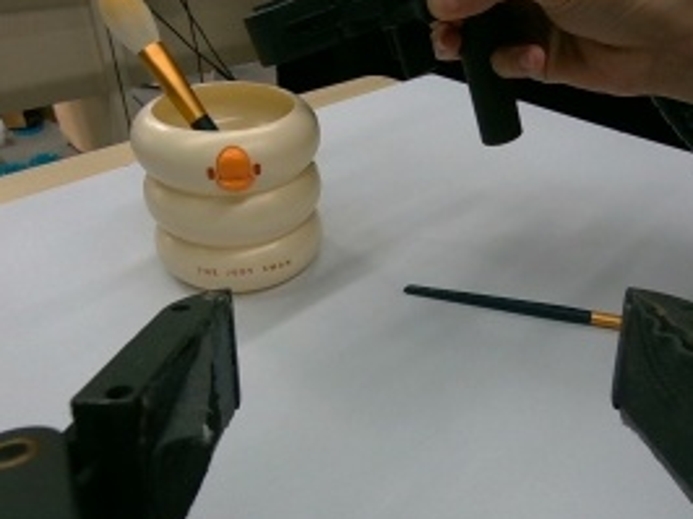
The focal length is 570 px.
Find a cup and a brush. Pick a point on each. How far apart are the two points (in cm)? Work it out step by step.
Cup: at (230, 178), depth ≈ 28.3 cm
Brush: at (123, 11), depth ≈ 30.4 cm
Difference in the image plane ≈ 11.4 cm
Depth difference = 30.4 − 28.3 = 2.1 cm
Distance = √(difference in the image plane² + depth difference²) = √(11.4² + 2.1²) = 11.6 cm
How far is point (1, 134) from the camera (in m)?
2.033
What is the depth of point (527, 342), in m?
0.314
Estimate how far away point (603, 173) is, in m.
0.498
